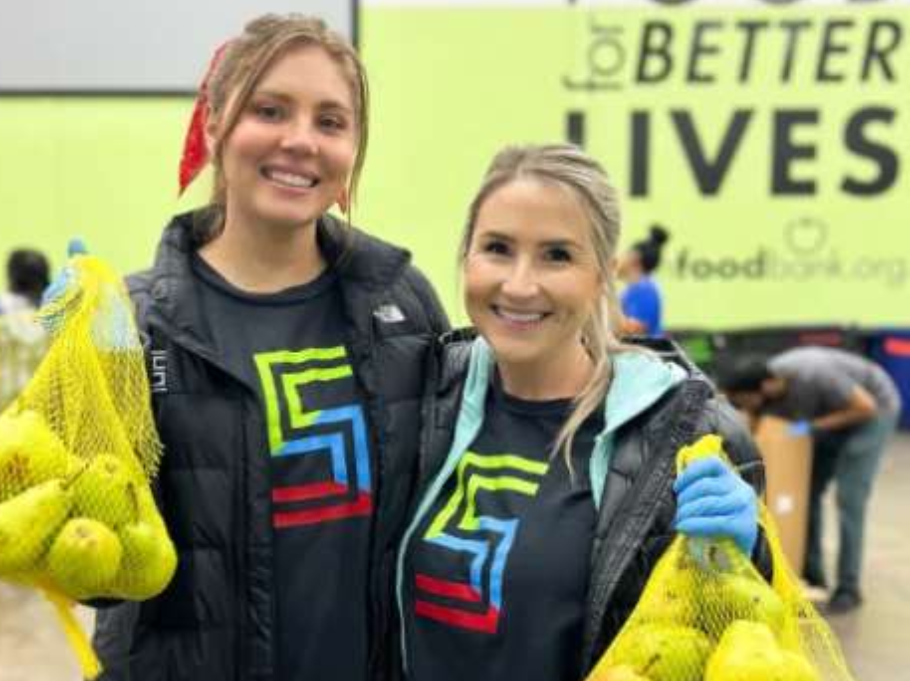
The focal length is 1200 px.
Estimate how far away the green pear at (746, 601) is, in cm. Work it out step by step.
Opposite edges: (714, 608), (785, 608)
Actual size: about 7.0 cm
Size in pixels = 785 - 714 = 71 px
Depth = focal length * actual size / size in pixels = 1200 * 7.0 / 71 = 118.3 cm
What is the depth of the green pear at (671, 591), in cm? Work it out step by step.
Opposite edges: (636, 608), (699, 608)
Actual size: about 6.1 cm
Size in pixels = 699 - 636 = 63 px
Depth = focal length * actual size / size in pixels = 1200 * 6.1 / 63 = 116.2 cm
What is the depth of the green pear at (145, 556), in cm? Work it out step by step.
Opposite edges: (143, 521), (143, 601)
Actual size: about 7.8 cm
Size in pixels = 601 - 521 = 80 px
Depth = focal length * actual size / size in pixels = 1200 * 7.8 / 80 = 117.0 cm
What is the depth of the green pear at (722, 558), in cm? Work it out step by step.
Opposite edges: (688, 556), (746, 556)
Actual size: about 5.8 cm
Size in pixels = 746 - 688 = 58 px
Depth = focal length * actual size / size in pixels = 1200 * 5.8 / 58 = 120.0 cm
